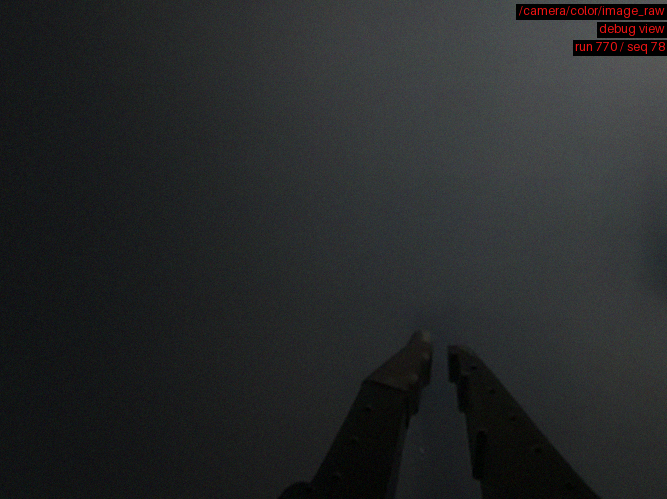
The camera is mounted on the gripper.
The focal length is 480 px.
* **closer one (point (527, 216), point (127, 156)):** point (527, 216)
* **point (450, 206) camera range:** 16.2 cm
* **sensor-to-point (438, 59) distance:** 16.3 cm
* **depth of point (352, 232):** 16.9 cm
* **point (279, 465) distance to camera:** 17.4 cm
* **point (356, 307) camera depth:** 16.9 cm
